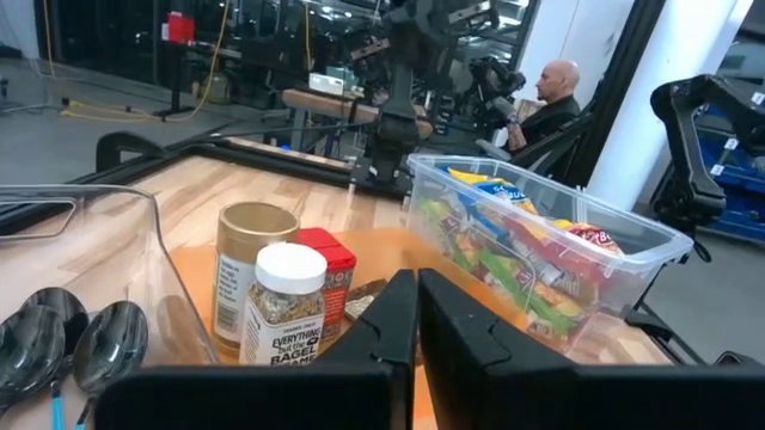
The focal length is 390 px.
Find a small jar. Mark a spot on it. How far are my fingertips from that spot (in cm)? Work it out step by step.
Where the fingertips would meet: pixel (420, 286), depth ≈ 11.0 cm
Small jar: pixel (285, 296), depth ≈ 24.1 cm
Ahead = object depth - fingertip depth = 24.1 - 11.0 = 13.1 cm
Right of the fingertips ≈ -7.2 cm
Down from the fingertips ≈ 3.0 cm
Distance = √(ahead² + right² + down²) = √(13.1² + (-7.2)² + 3.0²) = 15.2 cm
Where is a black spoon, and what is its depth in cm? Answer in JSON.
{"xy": [32, 327], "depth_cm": 25.1}
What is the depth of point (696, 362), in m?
0.446
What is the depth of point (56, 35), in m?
4.395
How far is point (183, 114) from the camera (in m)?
4.143
